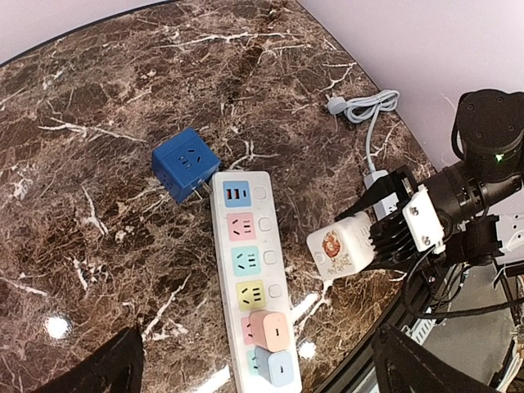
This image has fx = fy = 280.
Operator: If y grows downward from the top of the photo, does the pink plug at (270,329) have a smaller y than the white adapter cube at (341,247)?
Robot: No
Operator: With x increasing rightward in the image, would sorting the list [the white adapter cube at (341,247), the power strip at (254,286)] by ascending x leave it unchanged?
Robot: No
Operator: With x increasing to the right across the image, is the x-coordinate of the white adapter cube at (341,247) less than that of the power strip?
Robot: No
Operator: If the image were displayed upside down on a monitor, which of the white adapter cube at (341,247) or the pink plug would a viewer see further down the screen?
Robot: The white adapter cube
